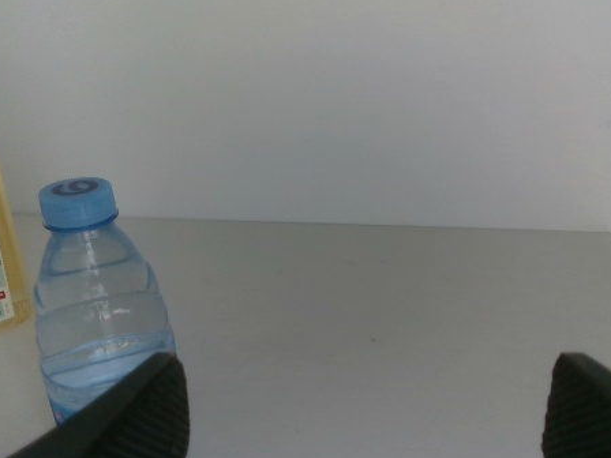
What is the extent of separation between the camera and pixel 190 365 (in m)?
0.434

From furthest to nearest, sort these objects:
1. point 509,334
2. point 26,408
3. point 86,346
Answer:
point 509,334
point 26,408
point 86,346

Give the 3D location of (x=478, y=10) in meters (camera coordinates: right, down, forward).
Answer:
(0.157, -0.199, 0.559)

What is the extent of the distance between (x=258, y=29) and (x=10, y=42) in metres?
0.250

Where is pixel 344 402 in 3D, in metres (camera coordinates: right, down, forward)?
(0.025, 0.111, 0.392)

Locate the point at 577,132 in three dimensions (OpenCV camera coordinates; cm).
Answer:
(26.5, -9.4, 59.4)

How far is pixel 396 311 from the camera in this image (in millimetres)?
495

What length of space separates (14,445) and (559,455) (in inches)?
13.62

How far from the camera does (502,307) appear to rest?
49.8cm

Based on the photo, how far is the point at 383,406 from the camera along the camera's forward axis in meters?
0.386

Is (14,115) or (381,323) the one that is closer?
(381,323)

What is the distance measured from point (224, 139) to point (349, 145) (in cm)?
13.0

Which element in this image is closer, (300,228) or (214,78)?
(214,78)

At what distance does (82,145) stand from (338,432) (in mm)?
443

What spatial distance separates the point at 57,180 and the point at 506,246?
48.1 cm

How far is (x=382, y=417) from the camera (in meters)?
0.378

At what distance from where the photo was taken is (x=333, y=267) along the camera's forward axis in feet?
1.877

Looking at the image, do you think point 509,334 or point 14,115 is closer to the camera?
point 509,334

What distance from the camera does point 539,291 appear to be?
52.2 centimetres

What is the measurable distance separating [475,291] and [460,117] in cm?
18.1

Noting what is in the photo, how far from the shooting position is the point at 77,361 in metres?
0.301

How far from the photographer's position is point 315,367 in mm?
428

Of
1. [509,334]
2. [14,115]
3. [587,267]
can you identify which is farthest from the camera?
[14,115]
